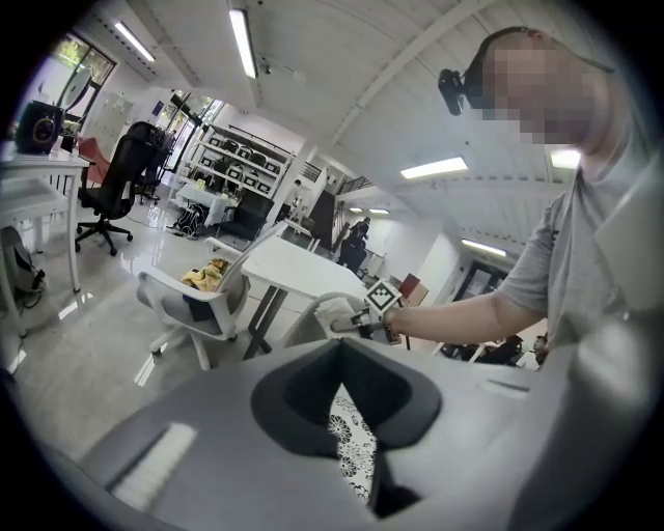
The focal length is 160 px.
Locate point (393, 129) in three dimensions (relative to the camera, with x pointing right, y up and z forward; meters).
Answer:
(0.914, 2.140, 1.927)

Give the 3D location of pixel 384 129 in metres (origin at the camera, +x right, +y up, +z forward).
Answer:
(0.793, 2.215, 2.021)

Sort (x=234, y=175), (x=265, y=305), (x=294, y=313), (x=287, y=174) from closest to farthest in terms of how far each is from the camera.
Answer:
1. (x=265, y=305)
2. (x=294, y=313)
3. (x=234, y=175)
4. (x=287, y=174)

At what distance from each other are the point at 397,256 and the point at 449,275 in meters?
1.845

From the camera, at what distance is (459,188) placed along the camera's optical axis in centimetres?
215.6

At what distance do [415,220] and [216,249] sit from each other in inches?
197.31

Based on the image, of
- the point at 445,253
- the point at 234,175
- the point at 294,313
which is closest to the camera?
the point at 294,313

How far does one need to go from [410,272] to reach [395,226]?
5.954 ft

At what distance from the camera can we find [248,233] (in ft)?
6.270

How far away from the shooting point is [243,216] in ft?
6.890

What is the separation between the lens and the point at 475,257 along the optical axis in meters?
4.373

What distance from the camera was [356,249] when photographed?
254.4 cm

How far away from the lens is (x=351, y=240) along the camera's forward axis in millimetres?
2616

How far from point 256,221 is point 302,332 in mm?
2227

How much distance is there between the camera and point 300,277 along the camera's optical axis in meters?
0.604

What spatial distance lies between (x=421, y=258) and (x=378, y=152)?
9.239 feet

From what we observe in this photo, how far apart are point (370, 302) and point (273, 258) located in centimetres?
46.4

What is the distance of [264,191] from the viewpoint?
2776 millimetres

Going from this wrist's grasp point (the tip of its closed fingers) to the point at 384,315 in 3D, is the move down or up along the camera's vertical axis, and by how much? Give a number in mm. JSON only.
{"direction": "down", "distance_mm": 70}

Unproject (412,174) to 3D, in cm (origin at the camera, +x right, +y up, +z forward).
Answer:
(128.0, 149.9, 225.2)

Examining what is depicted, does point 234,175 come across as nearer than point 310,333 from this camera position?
No

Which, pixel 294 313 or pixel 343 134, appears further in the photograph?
pixel 343 134

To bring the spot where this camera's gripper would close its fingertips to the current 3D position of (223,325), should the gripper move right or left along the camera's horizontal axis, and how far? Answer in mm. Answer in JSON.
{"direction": "left", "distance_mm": 470}

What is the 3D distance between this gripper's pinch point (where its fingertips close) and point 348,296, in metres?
0.429

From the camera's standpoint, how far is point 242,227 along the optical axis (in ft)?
6.619

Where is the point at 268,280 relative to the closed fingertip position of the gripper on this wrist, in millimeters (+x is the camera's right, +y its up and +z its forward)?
(-209, 4, 332)

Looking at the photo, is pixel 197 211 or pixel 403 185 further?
pixel 403 185
